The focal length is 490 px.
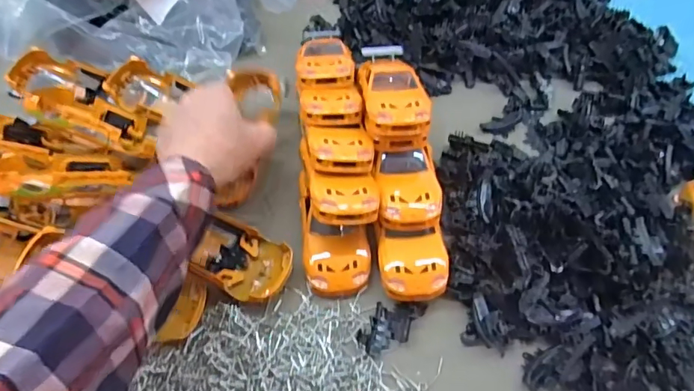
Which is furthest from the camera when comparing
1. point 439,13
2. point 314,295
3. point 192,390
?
point 439,13

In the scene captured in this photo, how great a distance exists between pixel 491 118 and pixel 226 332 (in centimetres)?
32.8

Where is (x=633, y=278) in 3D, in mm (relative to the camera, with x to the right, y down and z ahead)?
(218, 63, 371)

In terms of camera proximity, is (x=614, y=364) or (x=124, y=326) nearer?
(x=124, y=326)

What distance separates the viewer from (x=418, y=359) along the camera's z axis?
14.45 inches

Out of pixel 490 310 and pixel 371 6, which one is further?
pixel 371 6

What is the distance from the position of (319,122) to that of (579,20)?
34.3 cm

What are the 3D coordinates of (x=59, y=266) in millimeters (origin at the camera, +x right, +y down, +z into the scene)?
(-154, 38, 262)

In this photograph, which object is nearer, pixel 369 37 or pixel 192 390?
pixel 192 390

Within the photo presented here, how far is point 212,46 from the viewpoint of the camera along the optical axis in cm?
48.9

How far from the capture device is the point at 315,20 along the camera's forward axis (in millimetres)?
573

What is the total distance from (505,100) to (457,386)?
30.2 cm

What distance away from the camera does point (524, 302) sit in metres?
0.359

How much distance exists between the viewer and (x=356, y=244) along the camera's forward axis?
0.405m

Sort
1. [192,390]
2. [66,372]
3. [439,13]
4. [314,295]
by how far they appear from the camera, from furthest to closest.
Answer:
1. [439,13]
2. [314,295]
3. [192,390]
4. [66,372]

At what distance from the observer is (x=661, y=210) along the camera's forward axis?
42.2cm

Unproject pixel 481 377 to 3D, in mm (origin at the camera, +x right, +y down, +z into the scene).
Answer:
(100, 134, 362)

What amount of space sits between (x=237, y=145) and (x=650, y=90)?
42.7 centimetres

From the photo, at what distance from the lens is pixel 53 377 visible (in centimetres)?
23.5

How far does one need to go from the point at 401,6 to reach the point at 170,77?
0.265m

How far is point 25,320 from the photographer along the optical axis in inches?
9.34

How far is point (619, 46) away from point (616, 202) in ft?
0.717

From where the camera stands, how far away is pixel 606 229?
40.0cm
